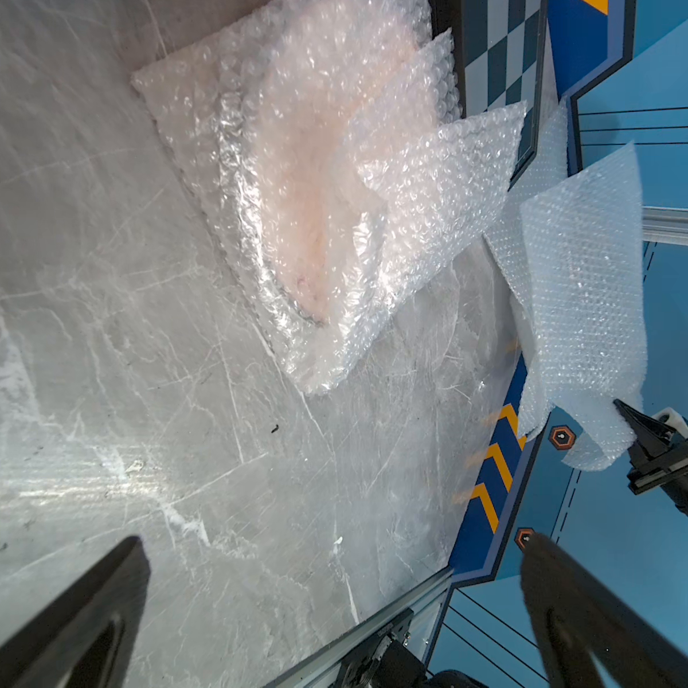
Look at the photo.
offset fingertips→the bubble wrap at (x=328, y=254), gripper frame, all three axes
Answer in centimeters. left 0.4, up 4.2, forward 10.7
